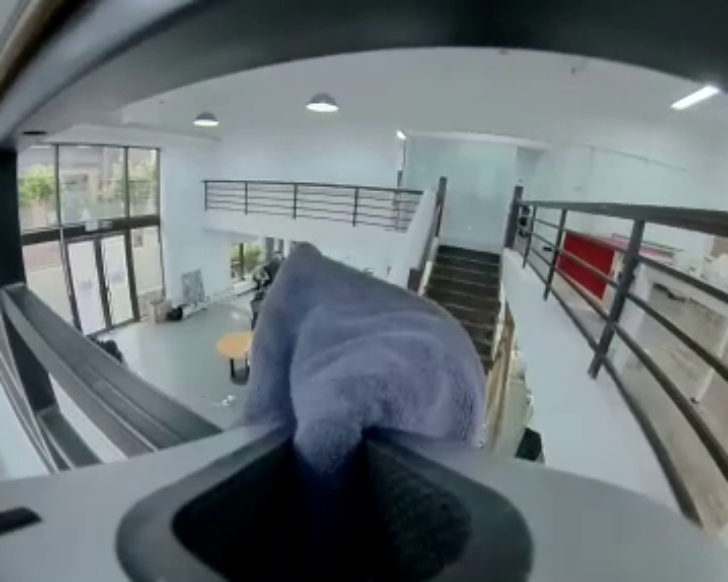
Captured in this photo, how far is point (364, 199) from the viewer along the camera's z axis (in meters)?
6.47

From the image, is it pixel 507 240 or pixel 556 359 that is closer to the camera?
pixel 556 359

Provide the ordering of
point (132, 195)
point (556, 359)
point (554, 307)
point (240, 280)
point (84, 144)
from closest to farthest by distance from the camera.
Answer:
point (556, 359) → point (554, 307) → point (84, 144) → point (132, 195) → point (240, 280)

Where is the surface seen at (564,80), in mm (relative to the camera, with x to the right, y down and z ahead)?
(3611, -3584, 4251)

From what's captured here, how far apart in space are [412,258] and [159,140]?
6753 millimetres

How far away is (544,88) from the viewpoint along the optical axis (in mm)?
4453

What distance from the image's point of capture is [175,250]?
729.7cm

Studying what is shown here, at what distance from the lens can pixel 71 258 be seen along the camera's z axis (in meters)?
4.87

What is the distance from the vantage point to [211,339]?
6847 millimetres

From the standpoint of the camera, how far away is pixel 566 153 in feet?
17.65

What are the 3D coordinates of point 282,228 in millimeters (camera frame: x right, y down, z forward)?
(-1943, -1523, 7090)

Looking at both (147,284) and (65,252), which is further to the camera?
(147,284)

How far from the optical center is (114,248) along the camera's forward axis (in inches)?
230.15

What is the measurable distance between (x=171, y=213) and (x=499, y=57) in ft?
26.89

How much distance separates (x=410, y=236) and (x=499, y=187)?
13.488 feet

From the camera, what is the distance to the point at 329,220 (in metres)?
6.69

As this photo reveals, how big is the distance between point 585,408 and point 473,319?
349.1 cm

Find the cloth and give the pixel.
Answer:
(351, 341)
